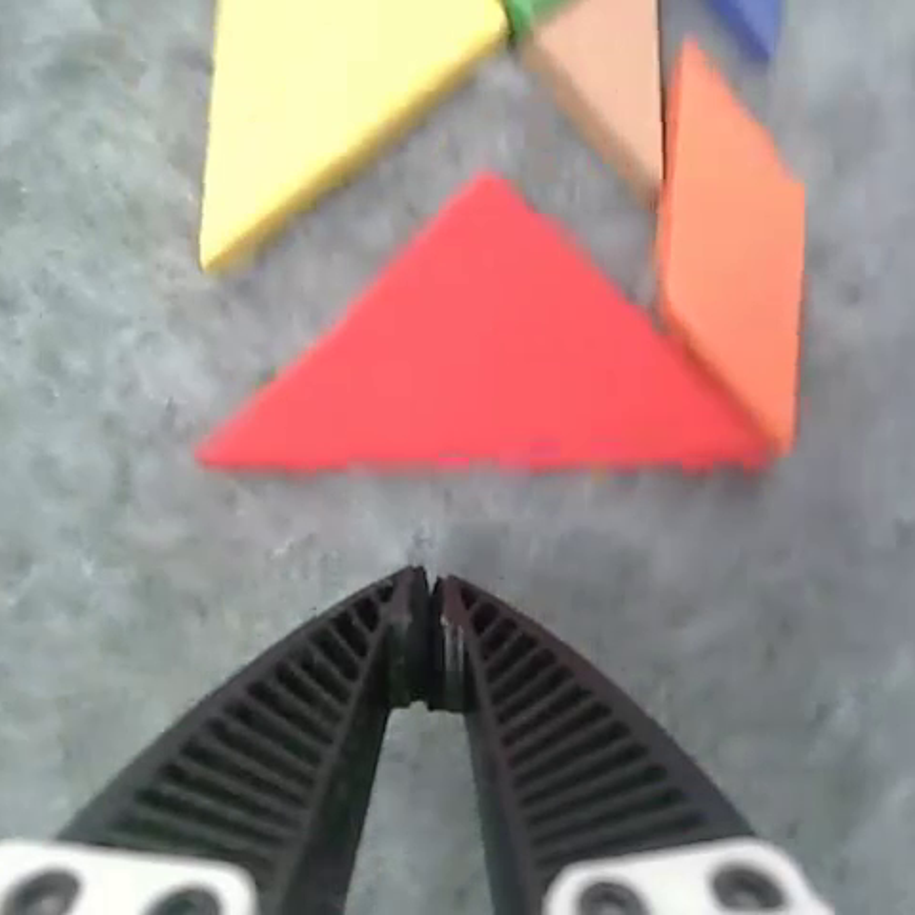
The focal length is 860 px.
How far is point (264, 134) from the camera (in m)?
0.138
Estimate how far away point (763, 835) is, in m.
0.145
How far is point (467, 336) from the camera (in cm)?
14.1
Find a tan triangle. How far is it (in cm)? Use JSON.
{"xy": [607, 79], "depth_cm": 14.8}
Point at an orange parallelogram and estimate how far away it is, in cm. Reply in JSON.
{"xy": [734, 237], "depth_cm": 14.7}
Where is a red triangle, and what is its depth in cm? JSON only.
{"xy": [488, 351], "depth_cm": 14.1}
